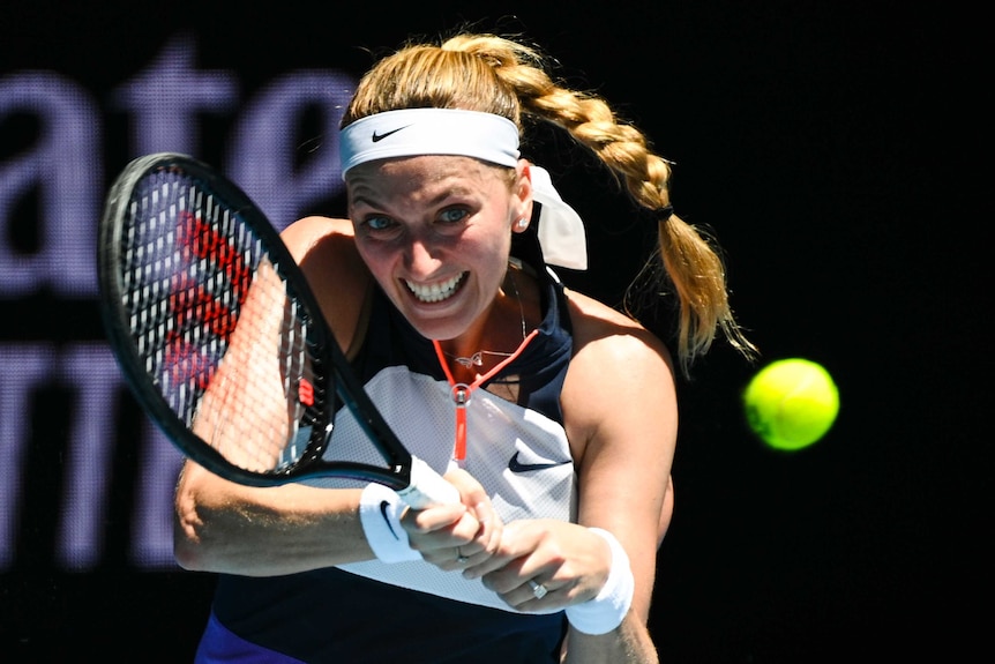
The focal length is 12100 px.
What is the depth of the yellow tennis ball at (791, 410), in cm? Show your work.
Opposite edges: (743, 403), (840, 403)
Real span ≈ 8.1 cm
Apparent span = 840 − 743 = 97 px
Distance = focal length × real span ÷ apparent span = 12100 × 8.1 ÷ 97 = 1010.4 cm
